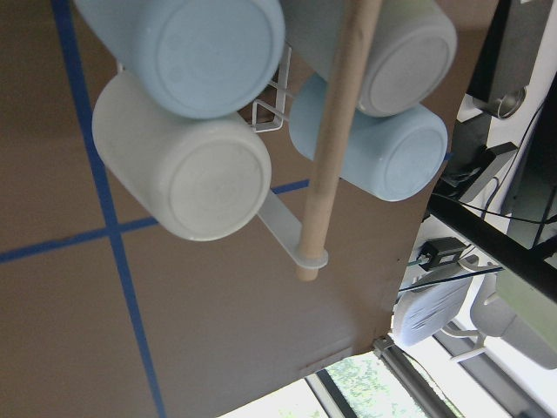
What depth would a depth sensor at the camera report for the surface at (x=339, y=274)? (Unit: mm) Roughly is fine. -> 558 mm
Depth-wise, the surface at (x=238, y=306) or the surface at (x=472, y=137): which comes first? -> The surface at (x=238, y=306)
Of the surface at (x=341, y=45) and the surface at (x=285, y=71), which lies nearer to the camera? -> The surface at (x=341, y=45)
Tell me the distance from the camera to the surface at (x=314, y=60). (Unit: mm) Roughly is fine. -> 211 mm
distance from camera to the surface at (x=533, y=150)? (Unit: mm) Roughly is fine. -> 540 mm
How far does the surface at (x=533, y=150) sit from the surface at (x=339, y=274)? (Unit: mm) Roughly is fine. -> 310 mm
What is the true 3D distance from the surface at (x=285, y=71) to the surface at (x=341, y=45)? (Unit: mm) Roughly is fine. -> 184 mm
